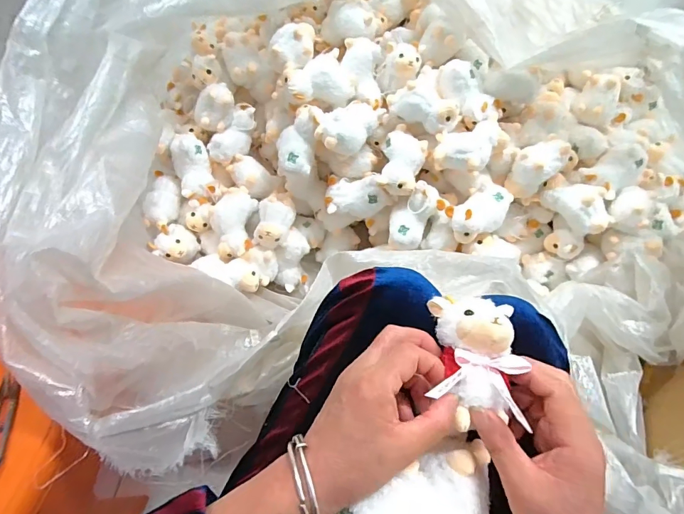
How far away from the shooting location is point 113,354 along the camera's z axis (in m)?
0.457

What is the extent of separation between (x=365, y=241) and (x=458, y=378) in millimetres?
584

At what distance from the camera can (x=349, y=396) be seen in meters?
0.289

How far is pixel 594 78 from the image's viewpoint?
2.389 ft

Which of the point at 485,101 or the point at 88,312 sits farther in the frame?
the point at 485,101

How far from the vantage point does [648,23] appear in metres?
0.530

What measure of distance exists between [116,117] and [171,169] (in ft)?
0.862

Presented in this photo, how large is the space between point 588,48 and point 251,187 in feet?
1.924

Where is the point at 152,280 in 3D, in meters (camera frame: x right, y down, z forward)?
(-0.229, 0.028, 0.493)

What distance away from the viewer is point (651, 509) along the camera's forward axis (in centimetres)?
40.6

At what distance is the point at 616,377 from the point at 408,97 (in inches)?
21.15

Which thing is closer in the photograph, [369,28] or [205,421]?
[205,421]

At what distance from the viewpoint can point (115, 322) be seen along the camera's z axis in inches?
19.01

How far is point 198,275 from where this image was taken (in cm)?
55.5

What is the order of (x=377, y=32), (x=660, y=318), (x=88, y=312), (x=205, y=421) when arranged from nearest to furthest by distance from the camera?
(x=88, y=312), (x=205, y=421), (x=660, y=318), (x=377, y=32)

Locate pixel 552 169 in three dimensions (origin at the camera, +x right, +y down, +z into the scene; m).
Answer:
(0.342, -0.141, 0.662)

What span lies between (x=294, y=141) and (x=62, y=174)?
0.343 meters

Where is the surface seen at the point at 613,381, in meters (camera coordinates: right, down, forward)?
(0.404, 0.184, 0.607)

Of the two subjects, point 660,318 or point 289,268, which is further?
point 289,268

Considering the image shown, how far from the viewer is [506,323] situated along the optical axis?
0.312m

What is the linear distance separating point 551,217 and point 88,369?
2.461 ft

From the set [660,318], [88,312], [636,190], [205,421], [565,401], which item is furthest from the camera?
[636,190]

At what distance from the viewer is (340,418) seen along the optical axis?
0.934 feet
